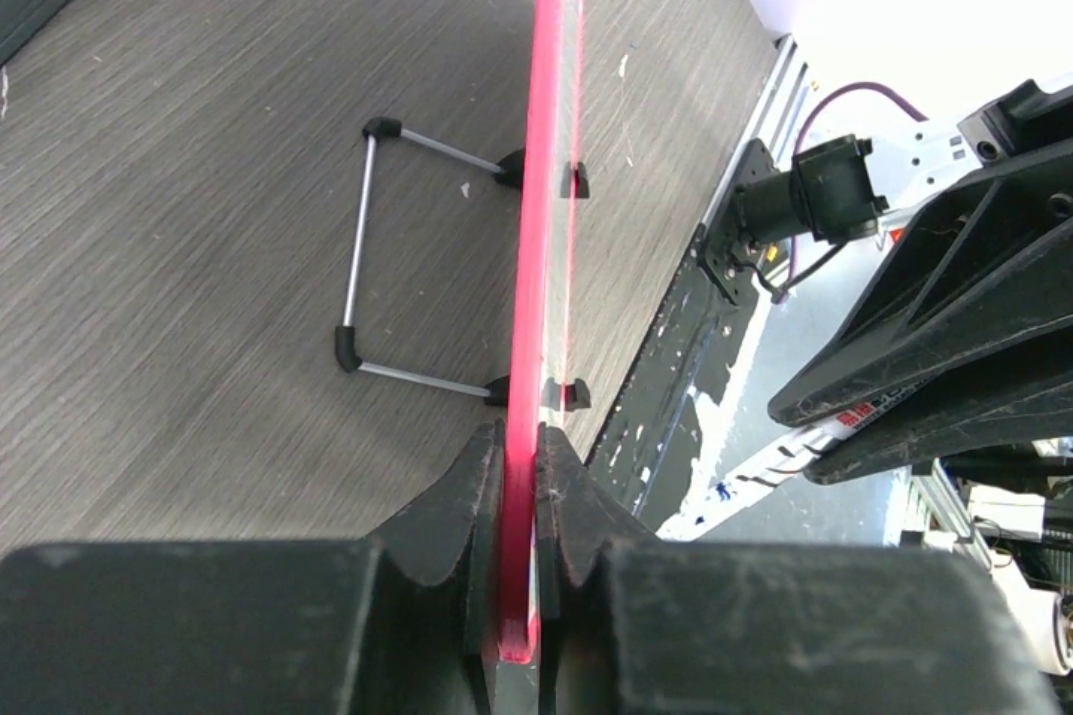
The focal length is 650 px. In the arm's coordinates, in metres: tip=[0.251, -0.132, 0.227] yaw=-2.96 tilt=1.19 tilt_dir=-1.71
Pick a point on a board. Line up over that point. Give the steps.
Board: at (549, 201)
Spot straight below the gripper: (242, 469)
Error right in the picture ≈ -0.008 m, after correcting for the viewing angle (in raw pixels, the point is right of the landing spot)
Error up in the picture ≈ 0.048 m
Picture right, in the arm's axes = (cos(yaw), sin(yaw)) = (cos(-2.96), sin(-2.96)) = (-0.984, -0.181)
Picture up, in the arm's axes = (-sin(yaw), cos(yaw)) = (0.181, -0.984)
Move = error right * picture right + error up * picture up = -0.008 * (-0.984, -0.181) + 0.048 * (0.181, -0.984) = (0.017, -0.046) m
Goal = tip + move = (0.251, -0.132) + (0.017, -0.046) = (0.268, -0.178) m
Length of the move = sqrt(0.017^2 + (-0.046)^2) = 0.049 m
Already lined up (within 0.02 m)? 0.049 >= 0.02, so no
